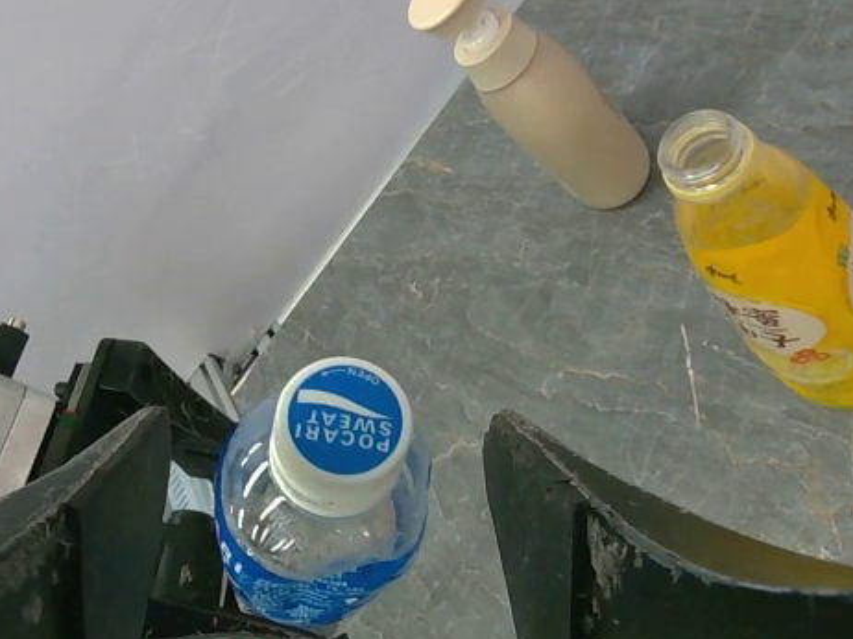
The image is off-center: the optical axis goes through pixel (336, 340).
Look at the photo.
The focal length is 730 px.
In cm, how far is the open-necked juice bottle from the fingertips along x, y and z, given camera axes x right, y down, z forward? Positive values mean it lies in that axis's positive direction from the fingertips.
(18.4, -4.0, 12.8)

